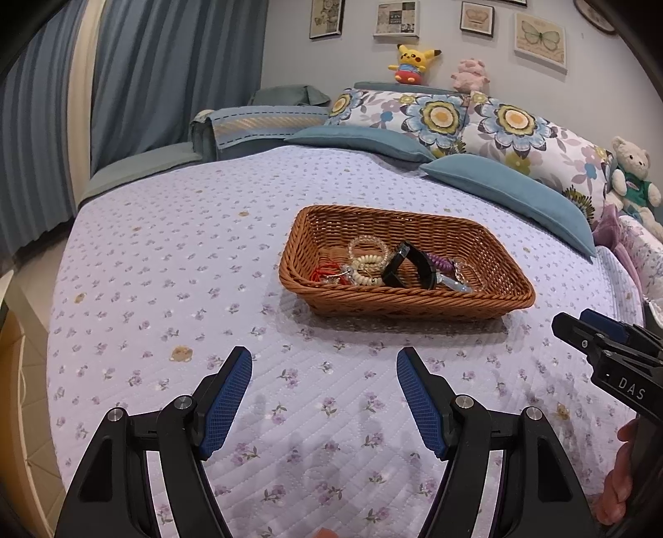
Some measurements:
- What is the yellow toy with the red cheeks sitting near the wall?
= A Pikachu plush toy
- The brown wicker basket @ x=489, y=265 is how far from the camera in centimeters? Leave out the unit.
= 31.0
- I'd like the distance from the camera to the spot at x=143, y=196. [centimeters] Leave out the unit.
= 55.4
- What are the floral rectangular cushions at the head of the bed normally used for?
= They are used to support the head or back when resting and to decorate the bed.
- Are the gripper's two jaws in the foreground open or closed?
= Open
